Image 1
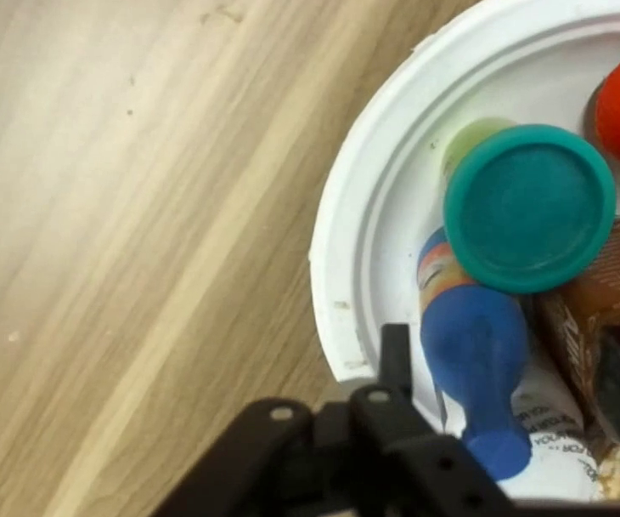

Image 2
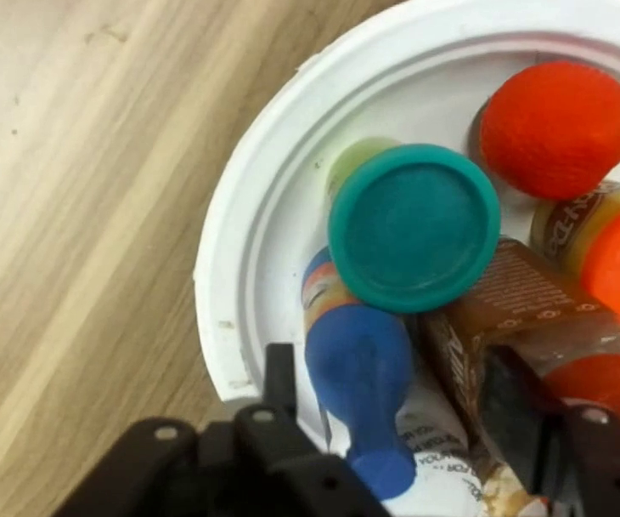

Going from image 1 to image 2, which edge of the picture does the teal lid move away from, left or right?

Right.

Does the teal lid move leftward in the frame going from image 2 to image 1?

No.

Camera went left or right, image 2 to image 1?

Left.

